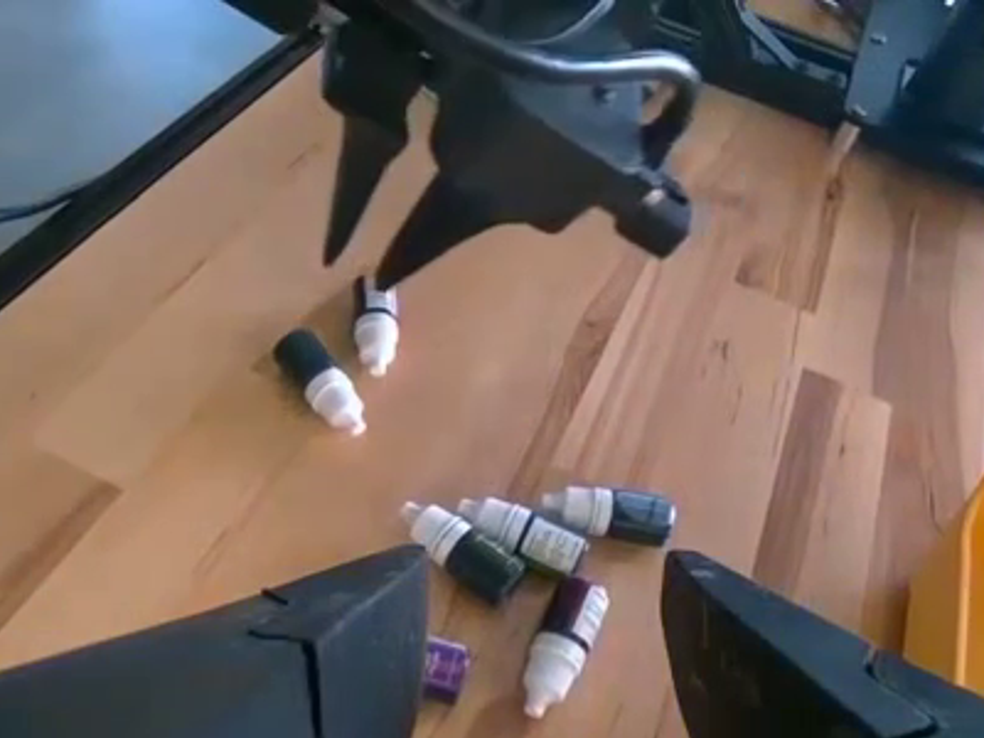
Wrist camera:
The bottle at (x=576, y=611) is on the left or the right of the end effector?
right
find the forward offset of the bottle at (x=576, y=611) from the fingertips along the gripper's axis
13.4 cm
